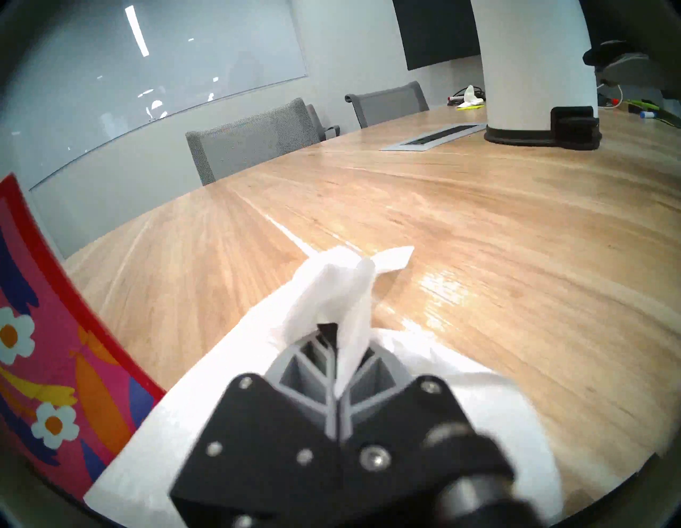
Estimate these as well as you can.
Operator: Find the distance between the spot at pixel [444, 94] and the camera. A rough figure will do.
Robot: roughly 132 centimetres
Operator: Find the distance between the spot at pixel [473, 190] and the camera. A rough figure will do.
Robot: roughly 23 centimetres
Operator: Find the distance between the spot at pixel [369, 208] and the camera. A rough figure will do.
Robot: roughly 25 centimetres
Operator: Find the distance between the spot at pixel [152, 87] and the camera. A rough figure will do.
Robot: roughly 177 centimetres
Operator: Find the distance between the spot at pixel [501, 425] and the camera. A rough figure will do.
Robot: roughly 7 centimetres
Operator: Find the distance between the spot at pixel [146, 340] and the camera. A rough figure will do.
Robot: roughly 16 centimetres
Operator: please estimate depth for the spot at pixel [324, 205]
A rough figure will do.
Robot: roughly 29 centimetres
